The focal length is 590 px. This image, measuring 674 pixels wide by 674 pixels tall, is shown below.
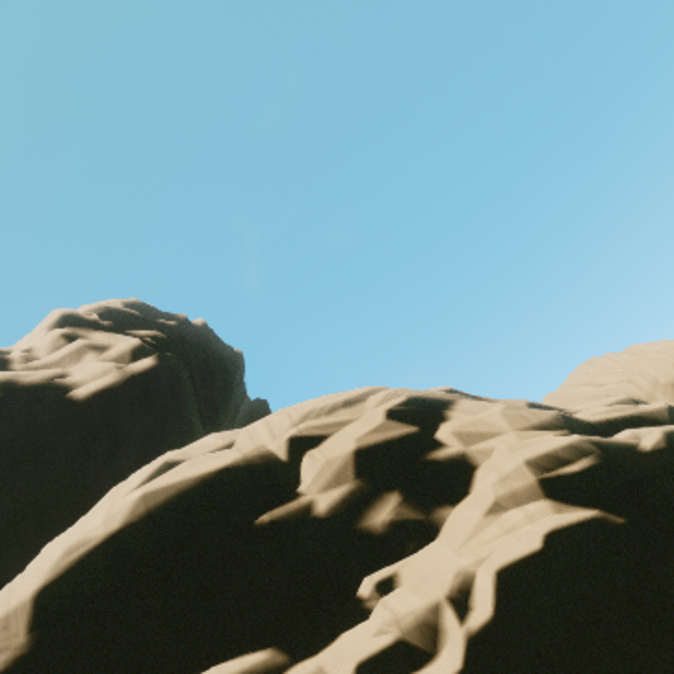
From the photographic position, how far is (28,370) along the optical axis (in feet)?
112

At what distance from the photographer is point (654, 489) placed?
461 inches

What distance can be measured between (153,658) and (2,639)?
2737 millimetres

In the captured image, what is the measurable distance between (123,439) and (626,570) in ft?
84.5

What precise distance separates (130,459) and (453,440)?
22.1 metres

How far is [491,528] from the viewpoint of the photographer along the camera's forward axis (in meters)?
11.5

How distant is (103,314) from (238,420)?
1925 centimetres

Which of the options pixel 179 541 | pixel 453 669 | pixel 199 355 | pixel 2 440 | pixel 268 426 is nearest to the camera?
pixel 453 669

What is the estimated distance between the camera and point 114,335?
123 ft

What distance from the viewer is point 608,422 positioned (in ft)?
50.3

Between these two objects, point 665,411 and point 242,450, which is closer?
point 242,450

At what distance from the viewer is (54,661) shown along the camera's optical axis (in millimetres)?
10723

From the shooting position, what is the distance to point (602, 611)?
10.2 meters

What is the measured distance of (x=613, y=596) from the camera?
10.4m

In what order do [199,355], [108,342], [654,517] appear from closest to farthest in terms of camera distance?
1. [654,517]
2. [108,342]
3. [199,355]

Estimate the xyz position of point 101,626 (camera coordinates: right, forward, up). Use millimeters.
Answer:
(-4367, 11142, -5389)

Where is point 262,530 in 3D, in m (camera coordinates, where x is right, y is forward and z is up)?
(-1.56, 12.53, -4.08)

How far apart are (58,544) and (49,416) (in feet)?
63.5

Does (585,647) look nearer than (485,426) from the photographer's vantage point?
Yes

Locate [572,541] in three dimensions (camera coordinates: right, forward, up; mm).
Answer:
(4321, 10789, -3767)

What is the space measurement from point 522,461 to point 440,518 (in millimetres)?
2156

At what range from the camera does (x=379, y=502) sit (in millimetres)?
13020

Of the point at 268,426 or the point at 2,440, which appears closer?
the point at 268,426
